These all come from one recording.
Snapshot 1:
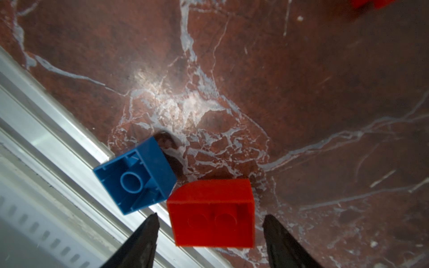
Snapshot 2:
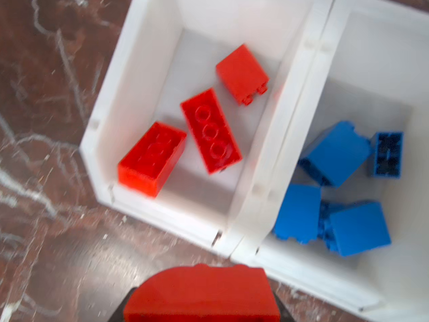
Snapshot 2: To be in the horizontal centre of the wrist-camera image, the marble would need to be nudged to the right.
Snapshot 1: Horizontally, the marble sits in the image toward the right.
